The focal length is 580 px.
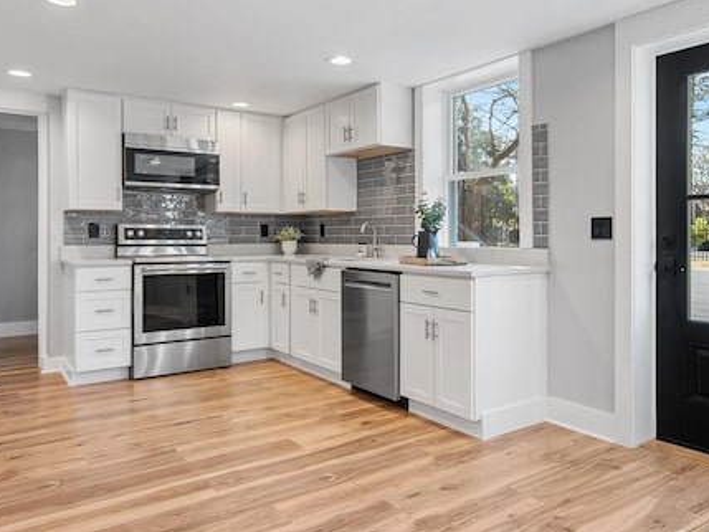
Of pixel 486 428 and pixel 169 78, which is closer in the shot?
pixel 486 428

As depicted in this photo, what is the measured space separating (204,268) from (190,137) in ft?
3.83

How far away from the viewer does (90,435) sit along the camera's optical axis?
3318mm

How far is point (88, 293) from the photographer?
175 inches

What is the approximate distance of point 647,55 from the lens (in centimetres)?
291

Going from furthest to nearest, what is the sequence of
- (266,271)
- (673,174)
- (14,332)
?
(14,332), (266,271), (673,174)

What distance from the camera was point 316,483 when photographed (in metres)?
2.62

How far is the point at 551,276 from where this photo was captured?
11.2ft

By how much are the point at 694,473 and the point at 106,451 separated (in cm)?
285

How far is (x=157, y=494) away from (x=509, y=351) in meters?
1.93

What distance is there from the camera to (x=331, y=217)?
18.0 feet

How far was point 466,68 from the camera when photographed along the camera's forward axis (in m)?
3.84

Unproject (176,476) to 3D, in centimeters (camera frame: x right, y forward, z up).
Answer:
(-81, 273, -96)

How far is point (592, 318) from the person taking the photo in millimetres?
3171

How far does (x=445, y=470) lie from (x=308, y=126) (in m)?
3.38

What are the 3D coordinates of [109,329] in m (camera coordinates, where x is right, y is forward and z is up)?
(-1.84, 4.51, -0.48)

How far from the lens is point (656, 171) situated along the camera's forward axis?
9.71 feet

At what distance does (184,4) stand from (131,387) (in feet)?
9.10

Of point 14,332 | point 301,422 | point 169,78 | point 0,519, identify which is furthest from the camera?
point 14,332

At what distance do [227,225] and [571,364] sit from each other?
3499 millimetres

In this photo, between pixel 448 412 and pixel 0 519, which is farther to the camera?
pixel 448 412

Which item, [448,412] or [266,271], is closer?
[448,412]

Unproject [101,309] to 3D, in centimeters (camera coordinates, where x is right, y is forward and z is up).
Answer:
(-189, 447, -32)
